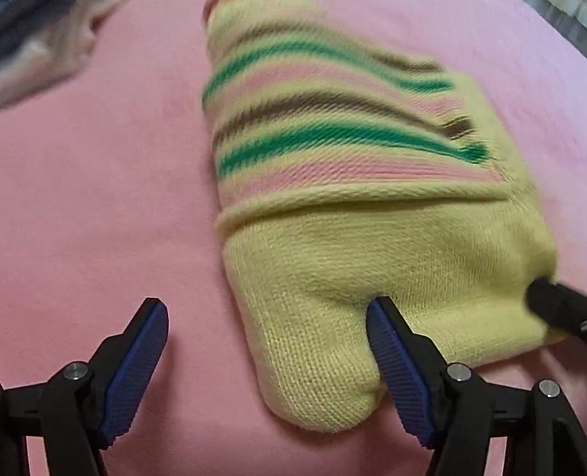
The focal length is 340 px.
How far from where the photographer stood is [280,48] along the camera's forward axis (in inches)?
5.35

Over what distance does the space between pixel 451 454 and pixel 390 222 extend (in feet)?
0.265

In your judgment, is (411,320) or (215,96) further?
(215,96)

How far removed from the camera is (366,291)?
11.4 centimetres

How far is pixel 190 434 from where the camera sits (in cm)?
11.4

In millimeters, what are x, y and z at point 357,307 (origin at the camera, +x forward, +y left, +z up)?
(115, -22, -24)

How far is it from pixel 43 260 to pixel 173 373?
9.1 centimetres

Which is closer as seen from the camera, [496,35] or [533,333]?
[533,333]

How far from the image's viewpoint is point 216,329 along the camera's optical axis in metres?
0.136

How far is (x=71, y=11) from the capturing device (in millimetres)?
197

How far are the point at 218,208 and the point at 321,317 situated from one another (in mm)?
82

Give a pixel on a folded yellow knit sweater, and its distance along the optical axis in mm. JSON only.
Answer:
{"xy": [375, 240], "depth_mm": 115}

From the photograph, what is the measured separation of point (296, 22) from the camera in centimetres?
14.0

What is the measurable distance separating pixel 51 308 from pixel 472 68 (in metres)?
0.366

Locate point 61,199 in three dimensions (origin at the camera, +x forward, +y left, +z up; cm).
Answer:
(15.6, 12.8, 2.0)

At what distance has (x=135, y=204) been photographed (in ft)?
0.524

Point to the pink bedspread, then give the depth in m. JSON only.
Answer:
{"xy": [43, 229], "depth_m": 0.147}

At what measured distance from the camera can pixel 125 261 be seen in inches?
5.70

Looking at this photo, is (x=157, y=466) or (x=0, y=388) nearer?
(x=0, y=388)
